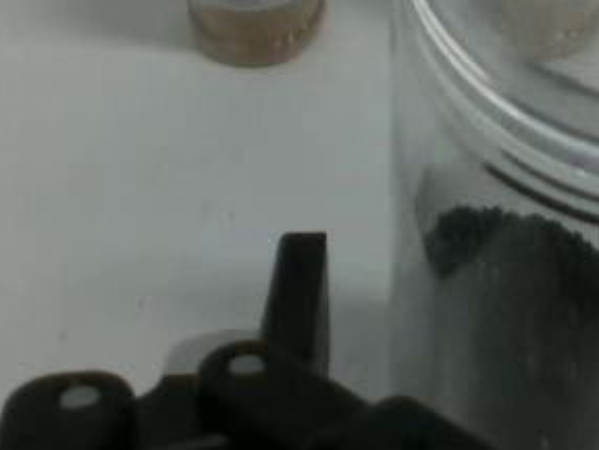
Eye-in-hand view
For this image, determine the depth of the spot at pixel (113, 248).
approximately 0.321 m
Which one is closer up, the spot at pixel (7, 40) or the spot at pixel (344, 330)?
the spot at pixel (344, 330)
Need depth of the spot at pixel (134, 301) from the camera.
approximately 0.313 m
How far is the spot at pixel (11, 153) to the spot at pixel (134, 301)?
approximately 0.057 m
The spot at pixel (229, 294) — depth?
approximately 0.312 m
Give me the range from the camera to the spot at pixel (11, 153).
approximately 0.337 m
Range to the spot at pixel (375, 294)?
approximately 0.309 m
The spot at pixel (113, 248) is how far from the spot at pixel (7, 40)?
approximately 0.076 m
